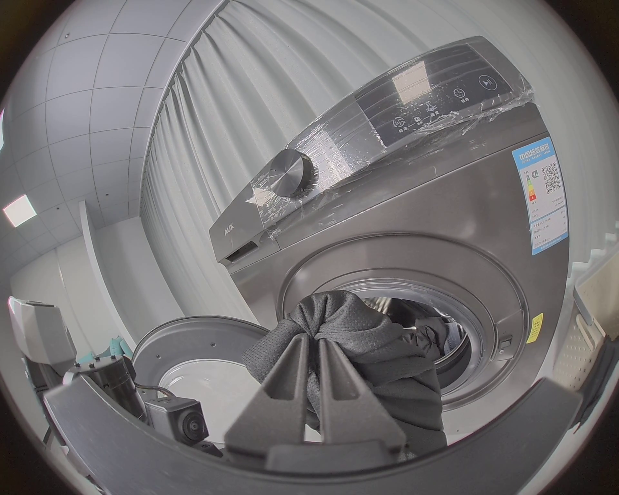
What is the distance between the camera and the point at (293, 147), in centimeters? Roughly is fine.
Approx. 20 centimeters

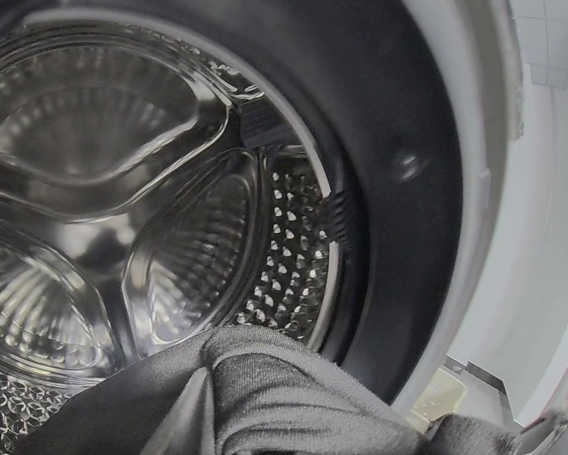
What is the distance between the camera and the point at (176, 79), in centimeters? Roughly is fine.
Approx. 26 centimeters

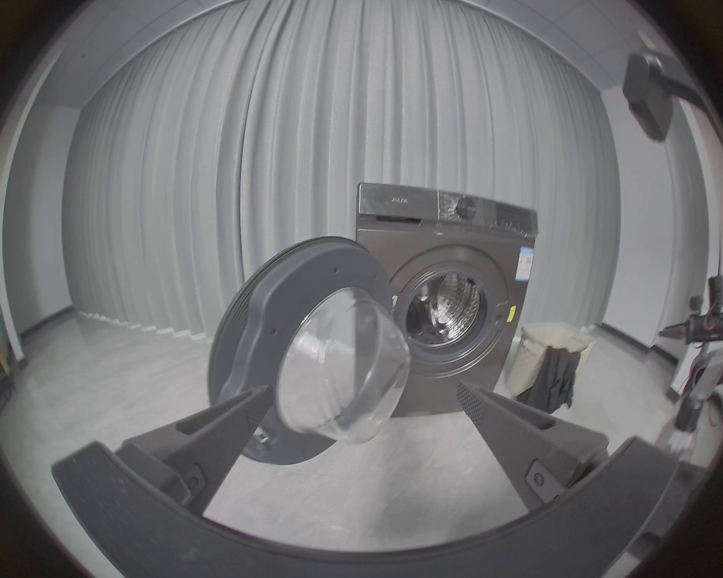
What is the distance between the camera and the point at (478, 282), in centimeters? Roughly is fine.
Approx. 55 centimeters

